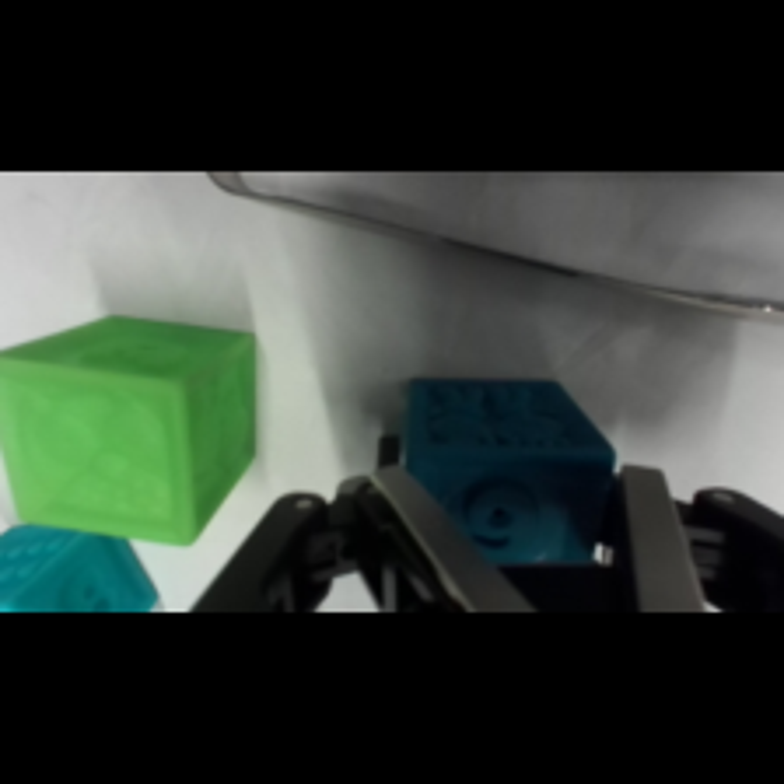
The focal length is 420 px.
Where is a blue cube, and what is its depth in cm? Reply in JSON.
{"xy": [523, 470], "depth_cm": 11.0}
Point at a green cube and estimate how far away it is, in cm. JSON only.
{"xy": [127, 428], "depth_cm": 11.7}
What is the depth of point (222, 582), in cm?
8.1
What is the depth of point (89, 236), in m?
0.145
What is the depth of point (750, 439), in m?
0.155
